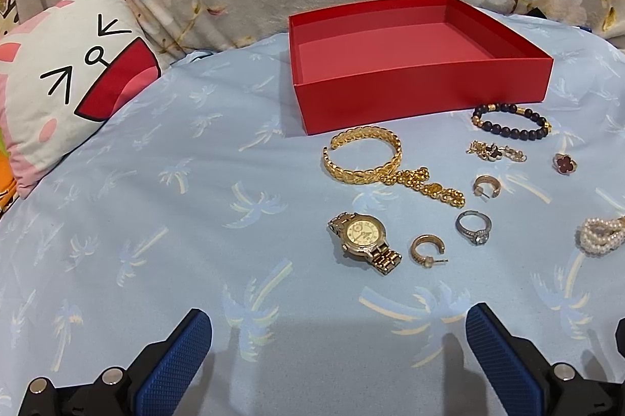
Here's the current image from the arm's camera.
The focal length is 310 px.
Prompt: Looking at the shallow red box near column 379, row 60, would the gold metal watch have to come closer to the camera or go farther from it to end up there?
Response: farther

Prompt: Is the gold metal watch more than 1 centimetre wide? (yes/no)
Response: yes

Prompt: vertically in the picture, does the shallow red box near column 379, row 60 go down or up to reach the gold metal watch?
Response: down

